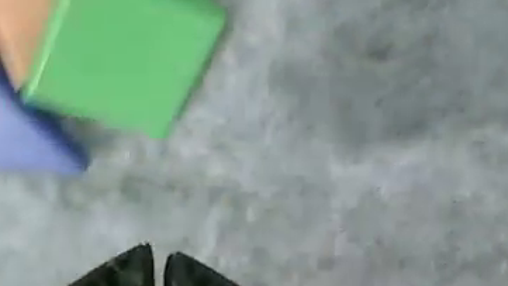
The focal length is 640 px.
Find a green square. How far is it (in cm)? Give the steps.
Position in the image: (130, 38)
Endpoints: (48, 23), (199, 78)
Apparent size = sqrt((199 - 48)**2 + (78 - 23)**2) = 161 px
Actual size ~ 3.5 cm
Distance = focal length * actual size / apparent size = 640 * 3.5 / 161 = 13.9 cm
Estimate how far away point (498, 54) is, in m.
0.146
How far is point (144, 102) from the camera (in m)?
0.147
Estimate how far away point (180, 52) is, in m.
0.141
